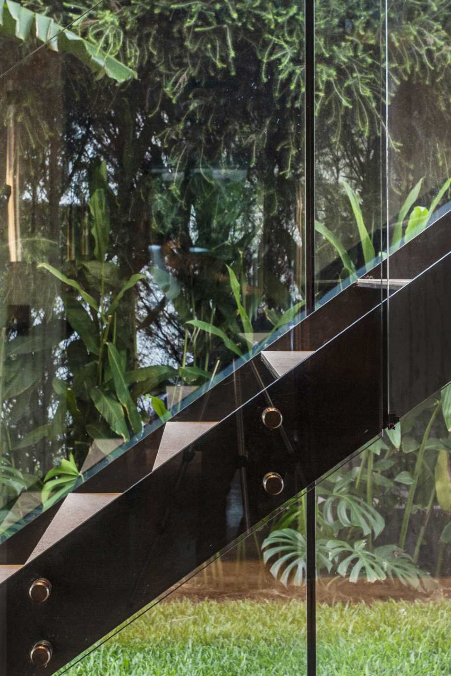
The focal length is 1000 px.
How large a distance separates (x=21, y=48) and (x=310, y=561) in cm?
170

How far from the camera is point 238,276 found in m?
1.98

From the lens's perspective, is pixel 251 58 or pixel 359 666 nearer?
pixel 251 58

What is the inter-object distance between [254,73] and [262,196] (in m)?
0.24

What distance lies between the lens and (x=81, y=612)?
1.96m

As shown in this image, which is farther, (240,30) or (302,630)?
(302,630)

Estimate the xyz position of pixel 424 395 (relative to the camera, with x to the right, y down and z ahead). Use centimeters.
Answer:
(40, 12, 203)

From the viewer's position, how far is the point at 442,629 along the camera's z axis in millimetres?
2968

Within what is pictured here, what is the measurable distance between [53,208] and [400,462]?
152 cm

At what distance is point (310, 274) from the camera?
6.37 feet

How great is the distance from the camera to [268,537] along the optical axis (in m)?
2.90

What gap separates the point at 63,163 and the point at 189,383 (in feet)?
1.65

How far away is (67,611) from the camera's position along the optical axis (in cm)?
196

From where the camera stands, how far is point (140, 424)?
202 centimetres

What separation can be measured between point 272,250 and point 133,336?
1.06ft

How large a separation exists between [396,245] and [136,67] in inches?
24.2

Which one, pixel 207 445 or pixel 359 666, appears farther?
pixel 359 666

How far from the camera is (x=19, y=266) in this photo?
74.6 inches

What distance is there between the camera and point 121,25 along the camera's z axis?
6.10ft

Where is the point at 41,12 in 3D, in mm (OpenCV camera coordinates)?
(-528, -936, 2819)

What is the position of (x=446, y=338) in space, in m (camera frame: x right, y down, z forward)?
(0.44, 0.00, 2.01)
